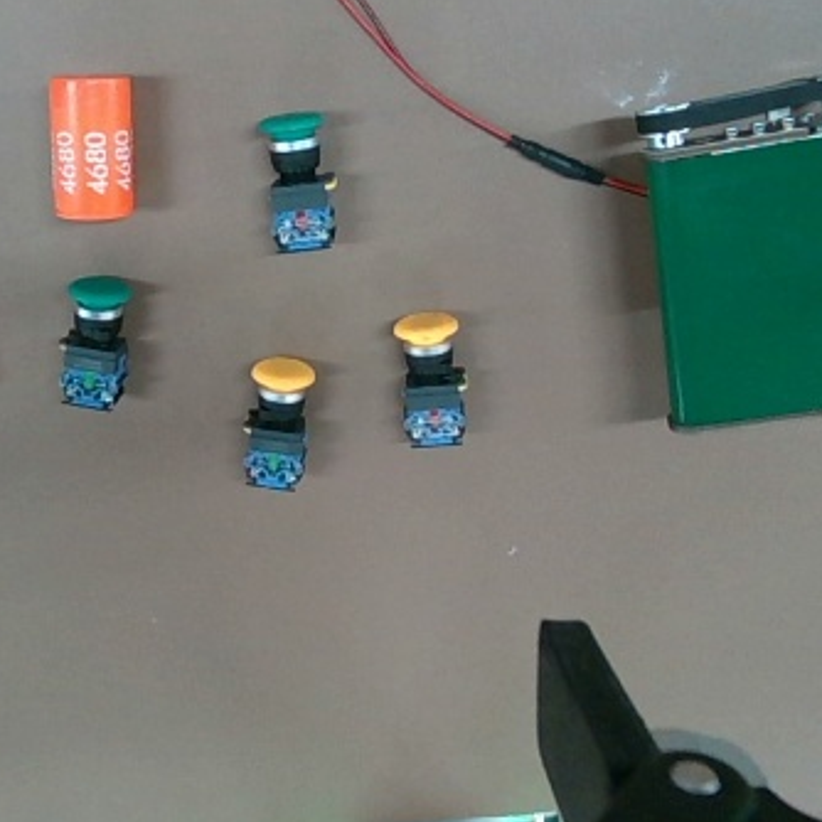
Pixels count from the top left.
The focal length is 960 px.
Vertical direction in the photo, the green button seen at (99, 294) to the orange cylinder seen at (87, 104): up.
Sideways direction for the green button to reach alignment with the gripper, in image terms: right.
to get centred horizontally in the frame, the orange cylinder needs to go right.
